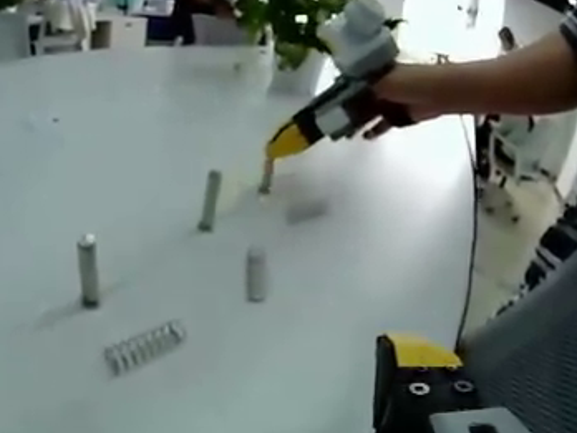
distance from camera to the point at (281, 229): 35.6 cm
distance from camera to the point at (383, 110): 36.8 cm
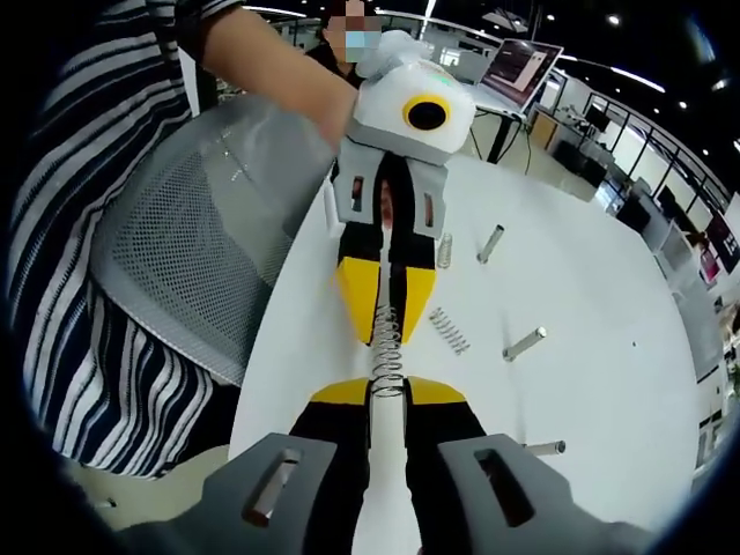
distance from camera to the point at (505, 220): 37.7 cm
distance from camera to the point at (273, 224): 30.2 cm
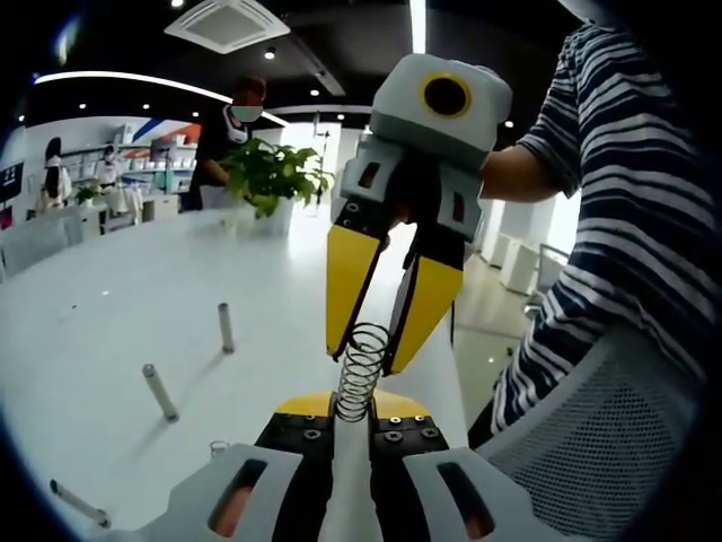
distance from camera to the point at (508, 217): 405.1 cm
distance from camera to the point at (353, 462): 14.5 cm
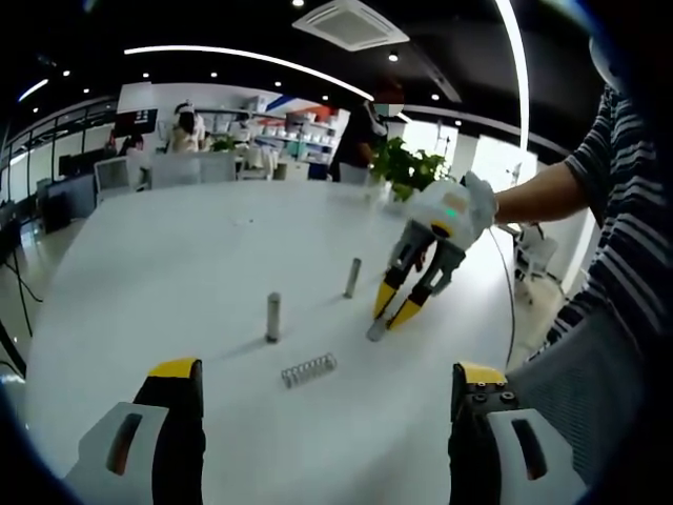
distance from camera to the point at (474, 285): 42.8 cm
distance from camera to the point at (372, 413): 16.2 cm
